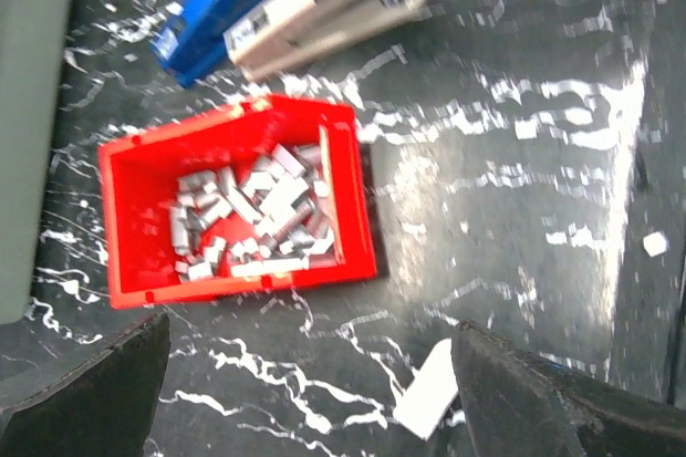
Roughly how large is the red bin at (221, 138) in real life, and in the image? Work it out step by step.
Real span ≈ 18.4 cm
Edges: (104, 215), (361, 181)
Span in pixels = √((361 − 104)² + (215 − 181)²) = 259 px
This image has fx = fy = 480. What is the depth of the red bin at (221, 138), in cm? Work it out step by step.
Distance from the camera = focal length × real span / span in pixels = 480 × 18.4 / 259 = 34.1 cm
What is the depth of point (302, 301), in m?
0.370
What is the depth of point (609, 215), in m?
0.299
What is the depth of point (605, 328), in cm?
29.8
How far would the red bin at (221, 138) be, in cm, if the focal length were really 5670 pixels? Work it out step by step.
Distance from the camera = focal length × real span / span in pixels = 5670 × 18.4 / 259 = 402.8 cm
